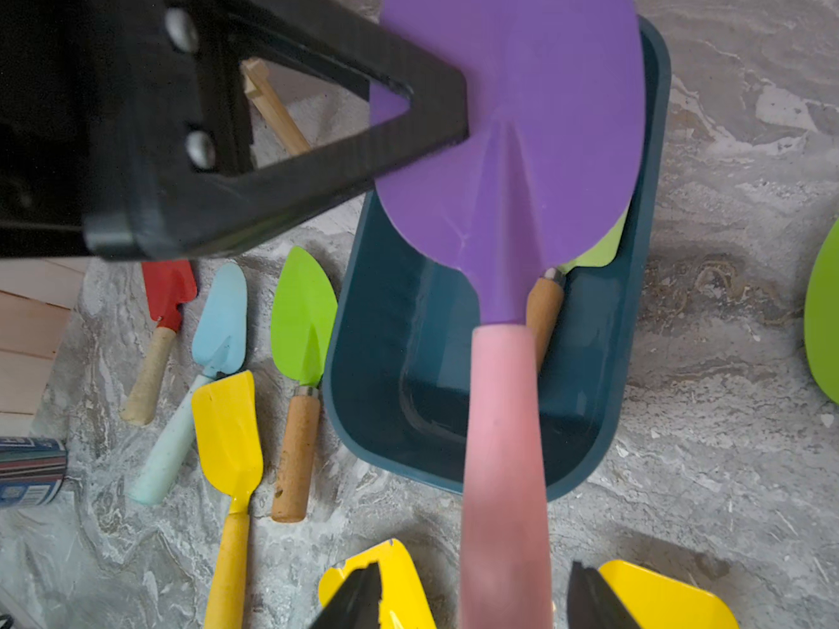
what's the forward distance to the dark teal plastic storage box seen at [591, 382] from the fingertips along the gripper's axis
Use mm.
153 millimeters
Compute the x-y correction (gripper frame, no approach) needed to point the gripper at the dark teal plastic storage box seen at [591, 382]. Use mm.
65 millimeters right, 40 millimeters down
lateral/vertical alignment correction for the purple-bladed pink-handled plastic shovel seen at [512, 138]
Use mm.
8 millimeters right, 84 millimeters up
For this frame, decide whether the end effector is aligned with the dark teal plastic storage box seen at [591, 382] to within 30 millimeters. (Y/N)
N
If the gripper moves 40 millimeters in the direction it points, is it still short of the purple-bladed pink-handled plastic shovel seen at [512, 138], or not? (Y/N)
Y
